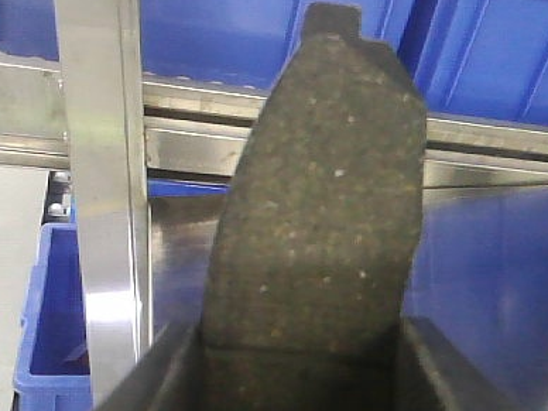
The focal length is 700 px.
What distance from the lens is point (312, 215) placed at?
0.364ft

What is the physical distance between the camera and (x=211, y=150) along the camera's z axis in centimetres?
65.3

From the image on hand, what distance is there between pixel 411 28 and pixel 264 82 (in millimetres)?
180

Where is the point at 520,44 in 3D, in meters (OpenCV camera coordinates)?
(0.270, -0.176, 0.751)

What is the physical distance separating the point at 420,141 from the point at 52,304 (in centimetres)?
101.1

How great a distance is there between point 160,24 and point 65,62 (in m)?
0.171

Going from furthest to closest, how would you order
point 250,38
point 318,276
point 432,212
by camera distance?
point 250,38
point 432,212
point 318,276

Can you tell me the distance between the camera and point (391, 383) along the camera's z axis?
11.4cm

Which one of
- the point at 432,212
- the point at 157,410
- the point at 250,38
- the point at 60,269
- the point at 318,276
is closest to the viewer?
the point at 157,410

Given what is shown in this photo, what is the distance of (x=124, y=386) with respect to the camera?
9.8 centimetres

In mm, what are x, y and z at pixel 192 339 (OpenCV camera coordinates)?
(-13, 22, 113)

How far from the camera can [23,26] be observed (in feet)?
2.235

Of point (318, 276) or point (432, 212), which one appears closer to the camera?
point (318, 276)

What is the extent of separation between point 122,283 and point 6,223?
1.509m

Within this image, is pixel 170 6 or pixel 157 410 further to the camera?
pixel 170 6

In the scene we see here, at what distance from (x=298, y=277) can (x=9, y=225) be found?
208.9cm

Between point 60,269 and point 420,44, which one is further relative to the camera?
point 60,269

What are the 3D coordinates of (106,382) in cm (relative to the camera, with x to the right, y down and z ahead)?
(-17.4, 18.4, 74.2)

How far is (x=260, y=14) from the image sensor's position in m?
0.725

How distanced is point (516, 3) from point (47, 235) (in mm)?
757

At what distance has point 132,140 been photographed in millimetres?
616

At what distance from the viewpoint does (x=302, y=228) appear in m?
0.111

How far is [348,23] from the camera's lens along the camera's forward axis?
0.406ft
